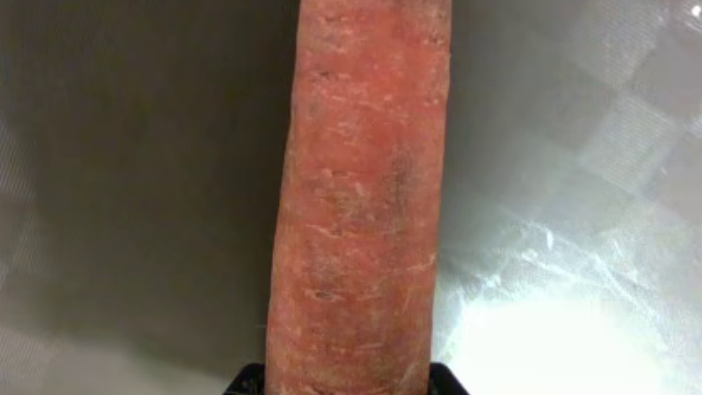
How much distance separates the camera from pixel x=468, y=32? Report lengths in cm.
It's 8.2 cm away.
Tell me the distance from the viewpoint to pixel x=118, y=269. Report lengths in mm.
Depth: 94 mm.
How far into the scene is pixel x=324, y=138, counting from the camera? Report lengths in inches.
2.5 in, roughly.
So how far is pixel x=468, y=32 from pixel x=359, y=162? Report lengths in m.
That's roughly 0.033 m.
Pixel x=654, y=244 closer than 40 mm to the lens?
no
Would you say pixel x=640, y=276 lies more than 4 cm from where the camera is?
yes
